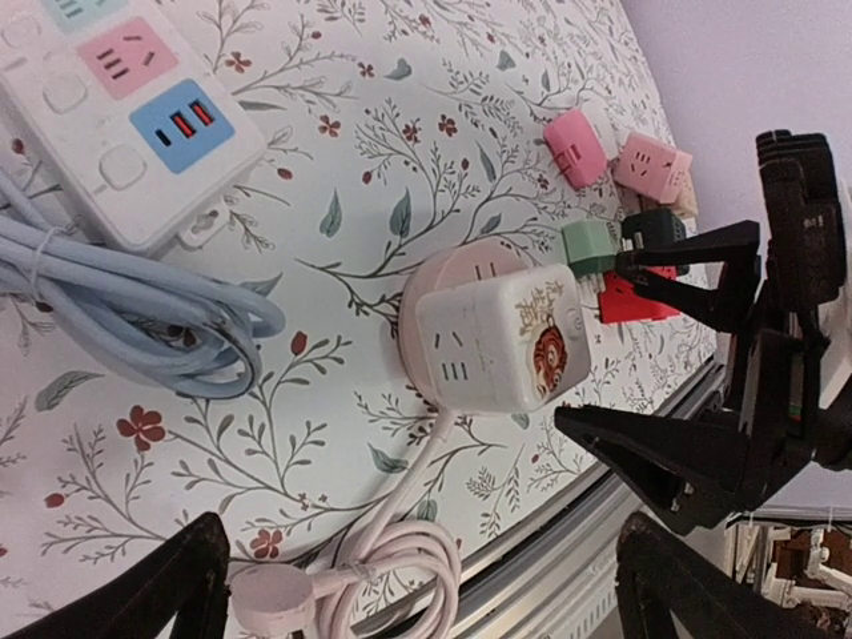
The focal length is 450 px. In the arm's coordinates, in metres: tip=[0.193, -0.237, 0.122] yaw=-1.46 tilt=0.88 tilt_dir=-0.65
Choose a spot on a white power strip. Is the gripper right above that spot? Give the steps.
White power strip: at (140, 133)
Going straight down, the gripper lands at: (248, 464)
Gap right in the picture ≈ -0.064 m
Gap up in the picture ≈ 0.127 m
Picture right, in the arm's axes = (cos(yaw), sin(yaw)) = (cos(-1.46), sin(-1.46)) = (0.111, -0.994)
Picture up, in the arm's axes = (-sin(yaw), cos(yaw)) = (0.994, 0.111)
Move = gap right * picture right + gap up * picture up = -0.064 * (0.111, -0.994) + 0.127 * (0.994, 0.111) = (0.119, 0.078) m
Goal = tip + move = (0.193, -0.237) + (0.119, 0.078) = (0.312, -0.159) m
Distance to move = sqrt(0.119^2 + 0.078^2) = 0.142 m
Lined up (within 0.02 m)? 0.142 >= 0.02, so no
